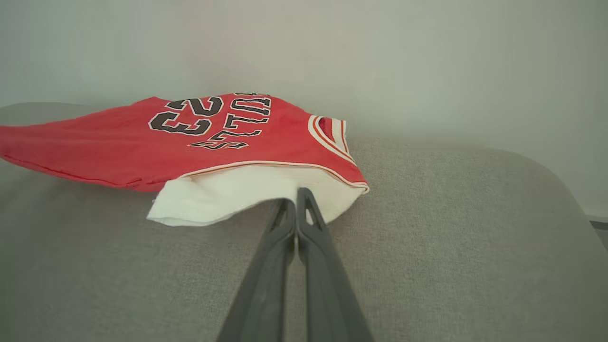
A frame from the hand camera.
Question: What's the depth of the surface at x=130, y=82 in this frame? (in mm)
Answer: Looks like 523 millimetres.

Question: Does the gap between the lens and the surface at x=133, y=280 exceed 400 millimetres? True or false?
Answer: False

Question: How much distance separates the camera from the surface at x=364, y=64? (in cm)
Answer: It's 40.2 centimetres away.

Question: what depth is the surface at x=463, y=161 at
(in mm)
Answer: It's roughly 348 millimetres from the lens.

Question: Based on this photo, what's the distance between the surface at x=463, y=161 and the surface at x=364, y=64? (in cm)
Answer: Approximately 22.8 centimetres.

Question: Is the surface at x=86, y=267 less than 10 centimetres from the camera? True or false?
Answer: False

